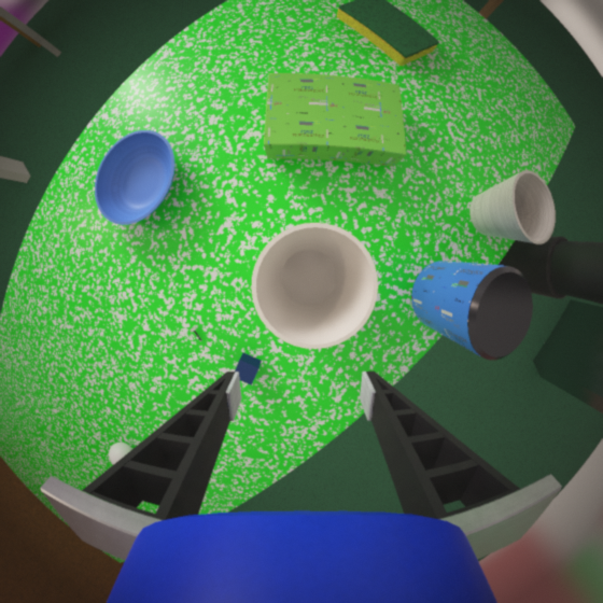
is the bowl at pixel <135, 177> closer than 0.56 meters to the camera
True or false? True.
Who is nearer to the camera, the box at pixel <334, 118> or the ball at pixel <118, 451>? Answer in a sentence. The box is in front.
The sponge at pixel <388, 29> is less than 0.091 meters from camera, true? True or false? False.
